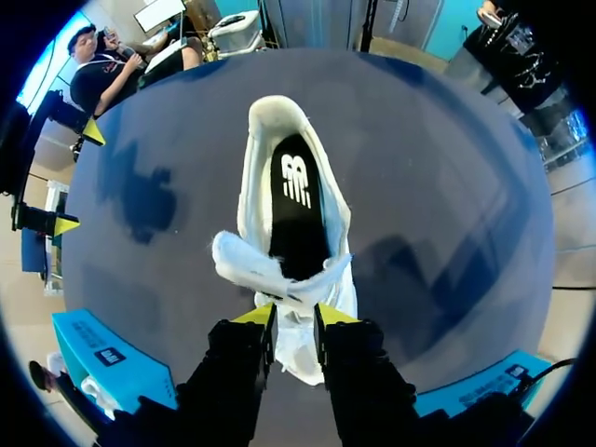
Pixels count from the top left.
Question: Is it pixel (151, 128) or pixel (427, 134) that's farther from the camera?
Answer: Pixel (151, 128) is deeper.

Question: Is it pixel (176, 293) or pixel (279, 148) that's farther from the camera?
Answer: Pixel (176, 293) is deeper.

Question: What's the distance from my viewpoint to pixel (333, 168)? (in m)
Answer: Approximately 0.246 meters.

Question: how about pixel (213, 266), is it farther than 0.2 meters from the camera
Answer: Yep.

Question: Can you tell how far pixel (194, 204) is from the camera? (in m)
Answer: About 0.258 meters.

Question: Not the pixel distance, the real one: how far is pixel (333, 168) from pixel (427, 134)? (in m)
Answer: I'd say 0.179 meters.

